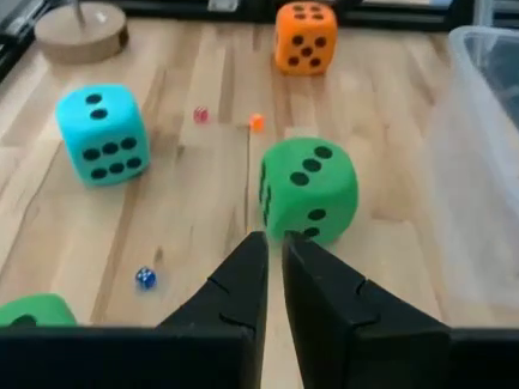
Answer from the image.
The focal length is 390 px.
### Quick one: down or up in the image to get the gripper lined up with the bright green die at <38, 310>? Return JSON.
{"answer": "down"}

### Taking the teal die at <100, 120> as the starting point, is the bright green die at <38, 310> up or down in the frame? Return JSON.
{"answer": "down"}

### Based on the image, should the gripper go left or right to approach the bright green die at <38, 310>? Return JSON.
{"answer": "left"}

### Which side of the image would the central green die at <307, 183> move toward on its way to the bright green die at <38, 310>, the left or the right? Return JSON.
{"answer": "left"}

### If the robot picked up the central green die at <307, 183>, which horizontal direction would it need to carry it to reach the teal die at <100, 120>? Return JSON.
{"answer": "left"}

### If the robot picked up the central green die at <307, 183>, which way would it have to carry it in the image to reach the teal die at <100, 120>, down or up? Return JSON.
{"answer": "up"}

